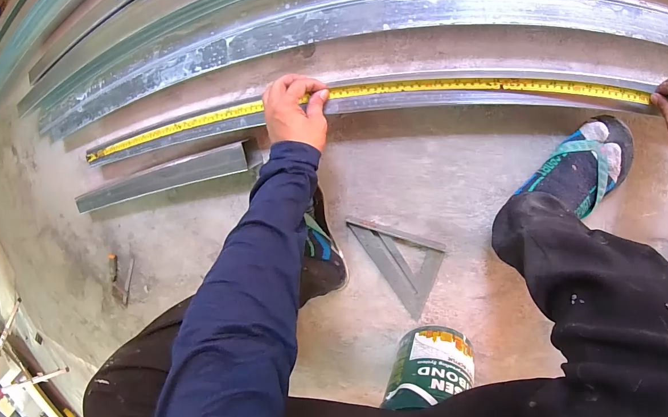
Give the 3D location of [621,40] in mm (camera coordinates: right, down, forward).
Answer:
(403, -265, 340)

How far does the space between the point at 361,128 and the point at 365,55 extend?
0.381 feet

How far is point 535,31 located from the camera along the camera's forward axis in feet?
1.30

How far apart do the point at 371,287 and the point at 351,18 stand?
18.55 inches

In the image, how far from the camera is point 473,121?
47.1 centimetres

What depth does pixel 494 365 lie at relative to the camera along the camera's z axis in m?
0.63

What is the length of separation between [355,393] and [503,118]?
2.330 ft

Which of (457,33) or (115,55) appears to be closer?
(457,33)

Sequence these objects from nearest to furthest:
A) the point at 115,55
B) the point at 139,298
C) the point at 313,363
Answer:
the point at 115,55, the point at 313,363, the point at 139,298

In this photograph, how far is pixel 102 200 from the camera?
734mm

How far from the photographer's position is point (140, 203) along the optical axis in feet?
2.46

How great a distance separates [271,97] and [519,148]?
364mm

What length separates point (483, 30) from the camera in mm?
425

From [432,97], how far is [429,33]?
4.09 inches

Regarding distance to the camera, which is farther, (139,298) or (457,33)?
(139,298)

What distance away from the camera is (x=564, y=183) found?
1.354 ft

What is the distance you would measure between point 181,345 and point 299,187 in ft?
0.74

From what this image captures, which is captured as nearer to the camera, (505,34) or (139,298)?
(505,34)

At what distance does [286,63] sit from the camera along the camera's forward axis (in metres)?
0.53

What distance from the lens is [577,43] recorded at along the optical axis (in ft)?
1.24

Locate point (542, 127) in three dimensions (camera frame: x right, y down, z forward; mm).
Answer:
(298, -127, 440)

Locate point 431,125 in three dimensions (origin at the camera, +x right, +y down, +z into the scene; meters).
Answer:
(0.141, -0.125, 0.499)

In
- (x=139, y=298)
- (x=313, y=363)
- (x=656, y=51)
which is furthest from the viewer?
(x=139, y=298)
